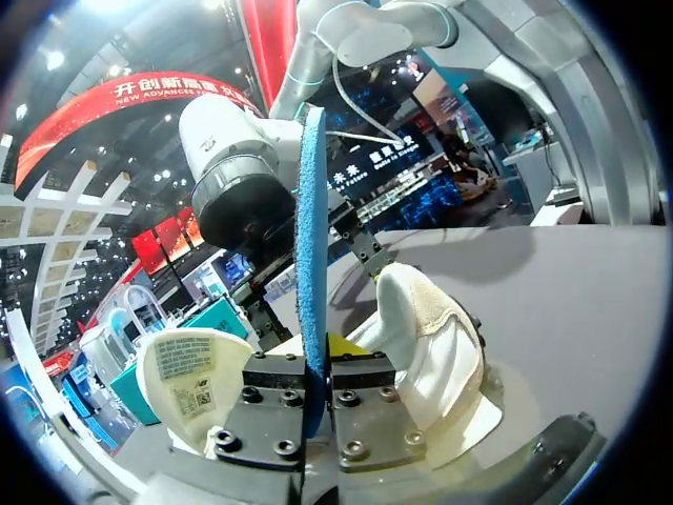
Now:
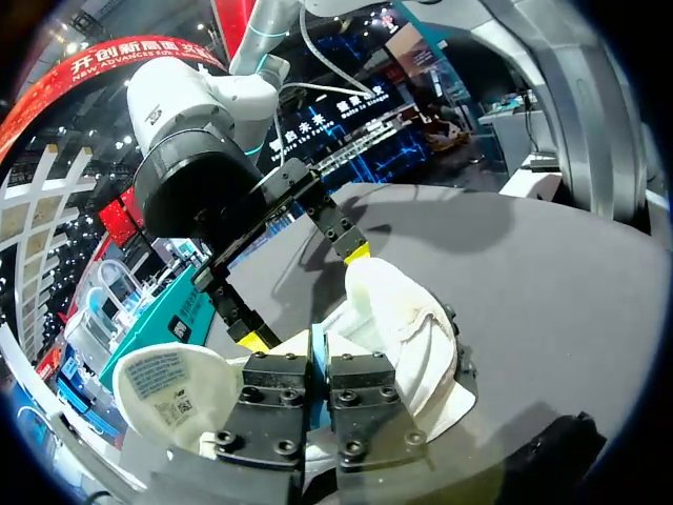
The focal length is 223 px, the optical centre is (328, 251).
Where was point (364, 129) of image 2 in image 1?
[396, 181]
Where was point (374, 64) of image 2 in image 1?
[404, 114]
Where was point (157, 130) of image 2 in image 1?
[211, 157]
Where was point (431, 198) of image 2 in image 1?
[459, 238]
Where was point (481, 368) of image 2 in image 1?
[509, 384]
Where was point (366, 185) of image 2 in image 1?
[398, 232]
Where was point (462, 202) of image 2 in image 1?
[487, 238]
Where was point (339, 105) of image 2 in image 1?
[371, 156]
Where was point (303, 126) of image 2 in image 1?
[337, 177]
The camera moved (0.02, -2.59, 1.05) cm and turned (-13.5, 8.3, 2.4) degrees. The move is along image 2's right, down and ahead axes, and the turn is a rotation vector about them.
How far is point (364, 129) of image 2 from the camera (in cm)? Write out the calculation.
Match in image 1: (396, 181)
Lens distortion: too large to triangulate
Estimated depth ~ 220.3 cm
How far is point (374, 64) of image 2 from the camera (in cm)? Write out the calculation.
Match in image 1: (404, 114)
Lens distortion: too large to triangulate
Estimated depth ~ 206.9 cm
